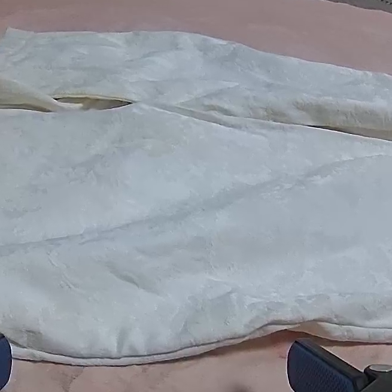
Q1. what depth is the point at (170, 354) at
(in m) Leave out the unit.
A1. 0.172

Q2. The point at (72, 355) is less than 0.13 m from camera, true?
A2. No.

Q3. the depth at the point at (337, 364) in m? Leave out the unit.
A3. 0.111

